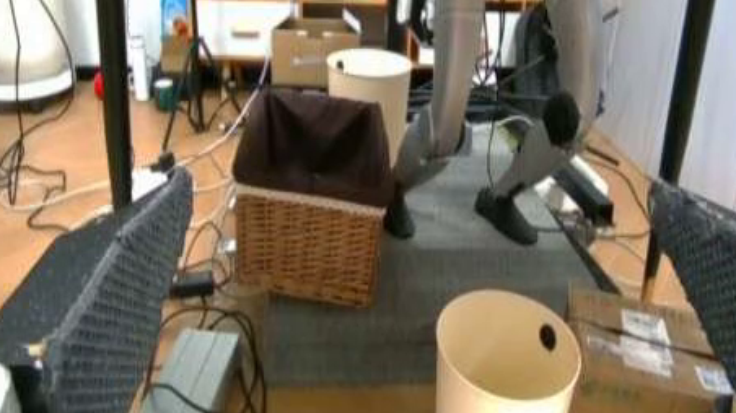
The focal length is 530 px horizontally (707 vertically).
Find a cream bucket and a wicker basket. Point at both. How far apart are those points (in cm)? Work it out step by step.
Cream bucket: pixel (503, 407), depth ≈ 74.5 cm
Wicker basket: pixel (315, 204), depth ≈ 105.6 cm
Difference across the image ≈ 36.2 cm
Depth difference = 105.6 − 74.5 = 31.1 cm
Straight-line distance = √(difference across the image² + depth difference²) = √(36.2² + 31.1²) = 47.7 cm
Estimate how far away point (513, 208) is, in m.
1.42
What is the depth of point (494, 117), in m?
2.13
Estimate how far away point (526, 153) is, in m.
1.32
